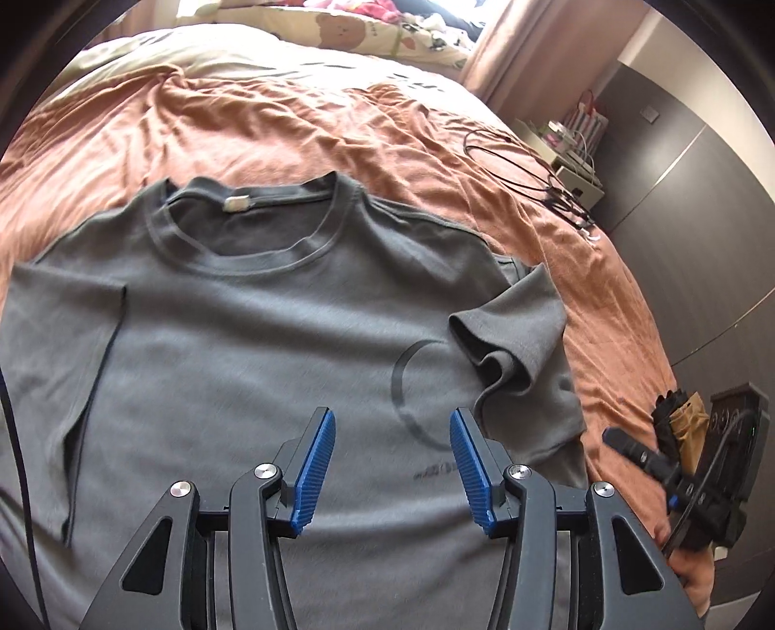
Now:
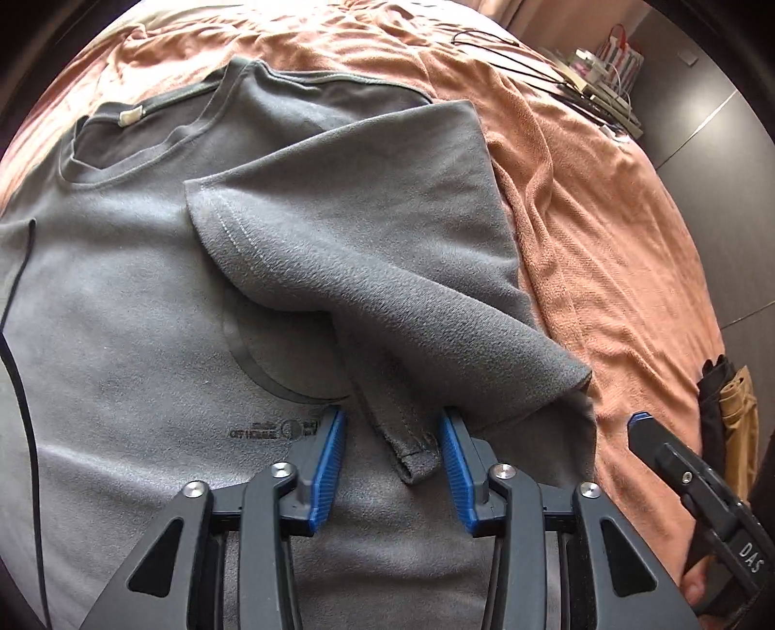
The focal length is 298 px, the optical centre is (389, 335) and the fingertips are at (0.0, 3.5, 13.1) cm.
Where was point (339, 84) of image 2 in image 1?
[426, 223]
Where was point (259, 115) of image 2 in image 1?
[375, 244]
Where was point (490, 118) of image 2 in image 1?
[510, 244]
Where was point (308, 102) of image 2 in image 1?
[404, 236]
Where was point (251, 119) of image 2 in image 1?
[366, 245]
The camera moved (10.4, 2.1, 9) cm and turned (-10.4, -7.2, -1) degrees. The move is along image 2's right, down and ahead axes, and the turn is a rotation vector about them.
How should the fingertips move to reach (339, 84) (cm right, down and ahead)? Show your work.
Same point in image 1: (426, 223)
Lens distortion: too large to triangulate
Depth ≈ 15.3 cm
Right of the camera ≈ -3.5 cm
Down from the camera ≈ -17.8 cm
From the fingertips = (right, down, depth) - fingertips = (-3.5, -17.8, 15.3) - (0.0, 3.5, 13.1) = (-3.5, -21.3, 2.2) cm
If I closed now, would that point be between the fingertips? no
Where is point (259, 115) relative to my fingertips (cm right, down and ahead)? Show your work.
Same point in image 1: (375, 244)
Lens distortion: too large to triangulate
Depth ≈ 13.9 cm
Right of the camera ≈ -8.3 cm
Down from the camera ≈ -14.2 cm
From the fingertips = (right, down, depth) - fingertips = (-8.3, -14.2, 13.9) - (0.0, 3.5, 13.1) = (-8.3, -17.7, 0.8) cm
If I closed now, would that point be between the fingertips? no
